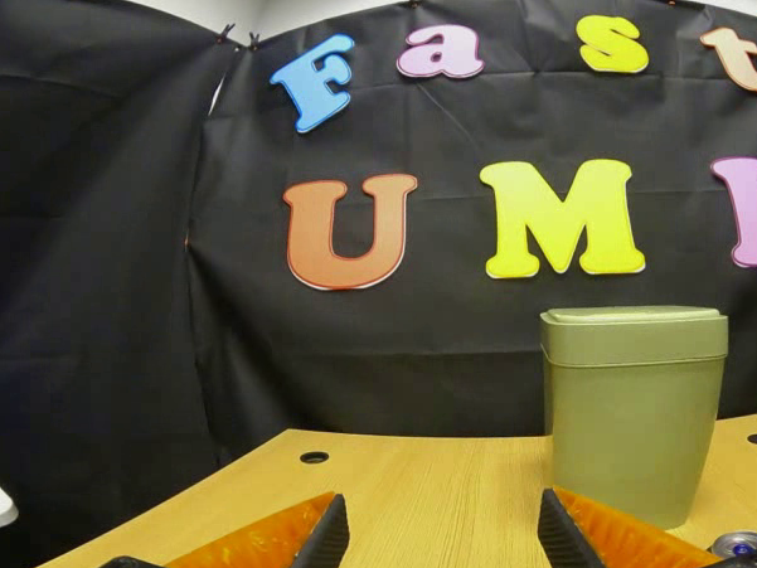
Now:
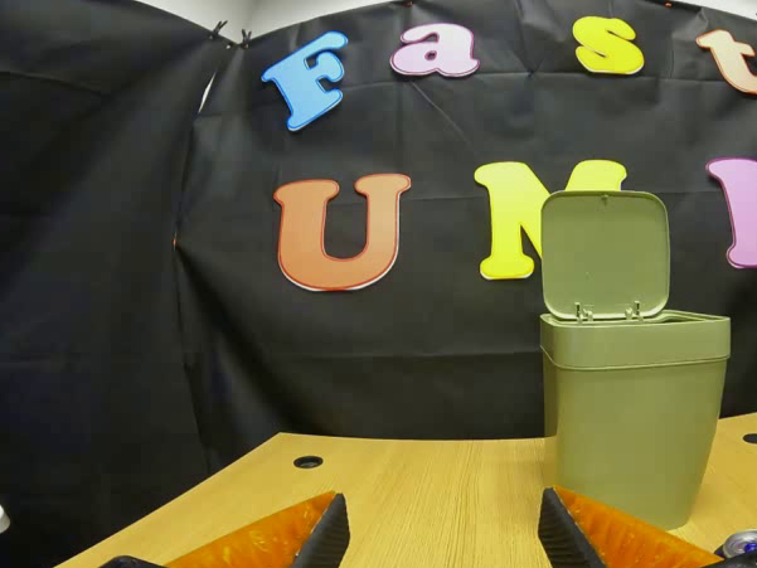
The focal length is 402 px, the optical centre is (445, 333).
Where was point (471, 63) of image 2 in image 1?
[476, 64]
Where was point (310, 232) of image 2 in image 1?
[318, 232]
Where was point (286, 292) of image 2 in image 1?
[295, 291]
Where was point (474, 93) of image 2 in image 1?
[479, 94]
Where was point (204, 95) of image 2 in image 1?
[214, 97]
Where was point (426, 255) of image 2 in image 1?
[432, 254]
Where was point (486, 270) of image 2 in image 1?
[492, 269]
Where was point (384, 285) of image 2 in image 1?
[391, 284]
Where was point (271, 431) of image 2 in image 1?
[279, 427]
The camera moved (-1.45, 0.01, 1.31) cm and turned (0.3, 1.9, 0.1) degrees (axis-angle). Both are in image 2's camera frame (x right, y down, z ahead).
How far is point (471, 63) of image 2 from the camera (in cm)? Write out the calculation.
In image 1: (476, 64)
Lens distortion: too large to triangulate
Depth ≈ 76.0 cm
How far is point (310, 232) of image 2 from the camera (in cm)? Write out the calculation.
In image 1: (318, 232)
Lens distortion: too large to triangulate
Depth ≈ 77.8 cm
